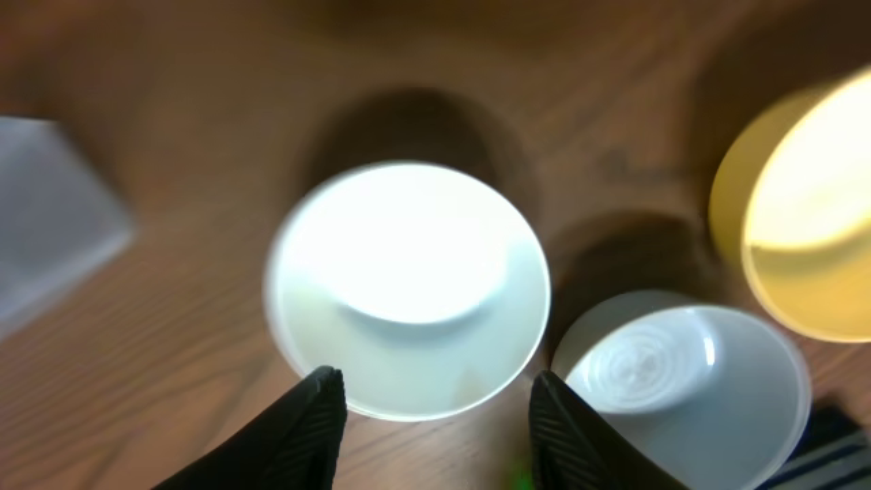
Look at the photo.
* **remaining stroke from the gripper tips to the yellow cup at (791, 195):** 14.1 centimetres
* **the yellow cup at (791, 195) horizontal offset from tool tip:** 18.1 centimetres to the right
